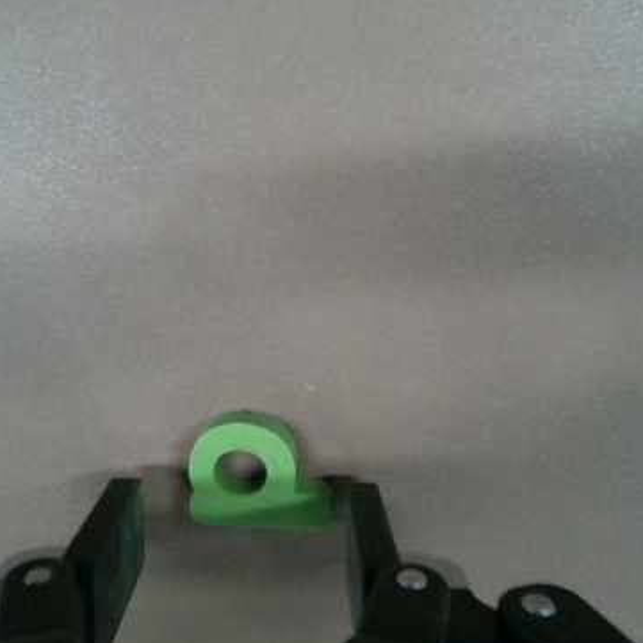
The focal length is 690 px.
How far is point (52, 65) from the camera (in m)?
0.148
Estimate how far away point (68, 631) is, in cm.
10.2
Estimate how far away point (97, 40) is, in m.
0.147
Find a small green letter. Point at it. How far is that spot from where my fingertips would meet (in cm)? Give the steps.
Where the fingertips would meet: at (241, 537), depth: about 16.4 cm
Small green letter: at (289, 501), depth: about 15.2 cm
Forward = object depth - fingertip depth = 15.2 - 16.4 = -1.2 cm
Right of the fingertips: about 1.1 cm
Down from the fingertips: about -1.3 cm
Total distance = sqrt(forward^2 + right^2 + down^2) = sqrt((-1.2)^2 + 1.1^2 + (-1.3)^2) = 2.1 cm
